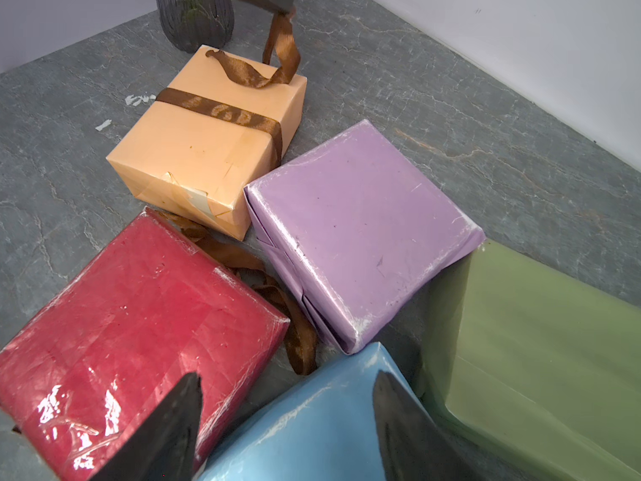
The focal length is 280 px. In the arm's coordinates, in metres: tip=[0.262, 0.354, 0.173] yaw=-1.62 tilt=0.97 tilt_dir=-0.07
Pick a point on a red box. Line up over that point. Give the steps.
Red box: pixel (132, 330)
Spot straight below the gripper: (280, 394)
Gap right in the picture ≈ -0.096 m
Gap up in the picture ≈ 0.032 m
Picture right, in the arm's axes = (cos(yaw), sin(yaw)) = (cos(-1.62), sin(-1.62)) = (-0.049, -0.999)
Picture up, in the arm's axes = (-sin(yaw), cos(yaw)) = (0.999, -0.049)
Move = gap right * picture right + gap up * picture up = -0.096 * (-0.049, -0.999) + 0.032 * (0.999, -0.049) = (0.037, 0.094) m
New position = tip + move = (0.262, 0.354) + (0.037, 0.094) = (0.299, 0.448) m
Length of the move = sqrt(0.037^2 + 0.094^2) = 0.101 m
Already lined up (within 0.02 m)? 0.101 >= 0.02, so no
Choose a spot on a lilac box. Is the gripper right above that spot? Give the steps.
Lilac box: pixel (355, 229)
Spot straight below the gripper: (280, 394)
Gap right in the picture ≈ 0.053 m
Gap up in the picture ≈ 0.102 m
Picture right, in the arm's axes = (cos(yaw), sin(yaw)) = (cos(-1.62), sin(-1.62)) = (-0.049, -0.999)
Picture up, in the arm's axes = (-sin(yaw), cos(yaw)) = (0.999, -0.049)
Move = gap right * picture right + gap up * picture up = 0.053 * (-0.049, -0.999) + 0.102 * (0.999, -0.049) = (0.099, -0.058) m
New position = tip + move = (0.262, 0.354) + (0.099, -0.058) = (0.361, 0.296) m
Length of the move = sqrt(0.099^2 + (-0.058)^2) = 0.115 m
Lined up (within 0.02 m)? 0.115 >= 0.02, so no
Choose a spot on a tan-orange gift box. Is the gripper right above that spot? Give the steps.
Tan-orange gift box: pixel (206, 146)
Spot straight below the gripper: (280, 394)
Gap right in the picture ≈ -0.072 m
Gap up in the picture ≈ 0.186 m
Picture right, in the arm's axes = (cos(yaw), sin(yaw)) = (cos(-1.62), sin(-1.62)) = (-0.049, -0.999)
Picture up, in the arm's axes = (-sin(yaw), cos(yaw)) = (0.999, -0.049)
Move = gap right * picture right + gap up * picture up = -0.072 * (-0.049, -0.999) + 0.186 * (0.999, -0.049) = (0.189, 0.063) m
New position = tip + move = (0.262, 0.354) + (0.189, 0.063) = (0.451, 0.417) m
Length of the move = sqrt(0.189^2 + 0.063^2) = 0.199 m
Lined up (within 0.02 m)? 0.199 >= 0.02, so no
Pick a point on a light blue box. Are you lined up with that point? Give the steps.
Light blue box: pixel (316, 435)
Spot straight below the gripper: (280, 394)
Gap right in the picture ≈ 0.020 m
Gap up in the picture ≈ -0.018 m
Picture right, in the arm's axes = (cos(yaw), sin(yaw)) = (cos(-1.62), sin(-1.62)) = (-0.049, -0.999)
Picture up, in the arm's axes = (-sin(yaw), cos(yaw)) = (0.999, -0.049)
Move = gap right * picture right + gap up * picture up = 0.020 * (-0.049, -0.999) + (-0.018) * (0.999, -0.049) = (-0.019, -0.019) m
New position = tip + move = (0.262, 0.354) + (-0.019, -0.019) = (0.243, 0.335) m
Length of the move = sqrt((-0.019)^2 + (-0.019)^2) = 0.027 m
Lined up (within 0.02 m)? 0.027 >= 0.02, so no
